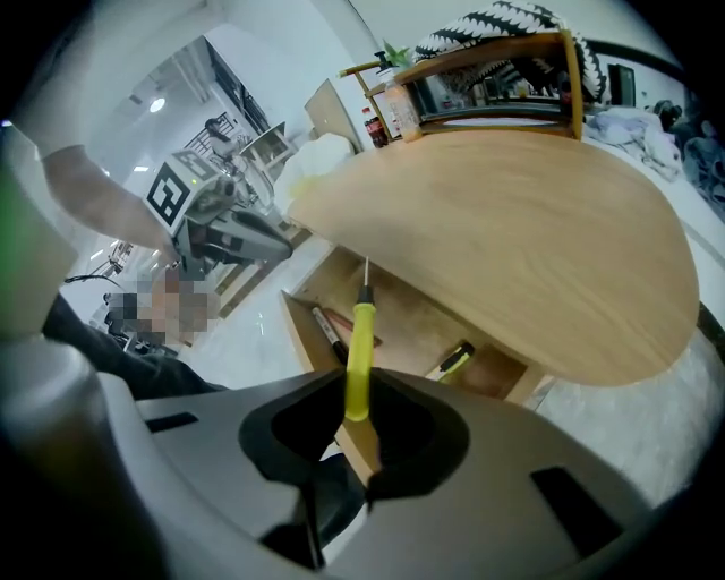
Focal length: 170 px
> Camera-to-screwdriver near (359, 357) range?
It's 11.3 centimetres away.
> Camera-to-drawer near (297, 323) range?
It's 25.1 centimetres away.
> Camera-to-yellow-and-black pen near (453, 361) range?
It's 17.7 centimetres away.
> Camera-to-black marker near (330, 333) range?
It's 29.0 centimetres away.
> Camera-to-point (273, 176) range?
It's 175.7 centimetres away.
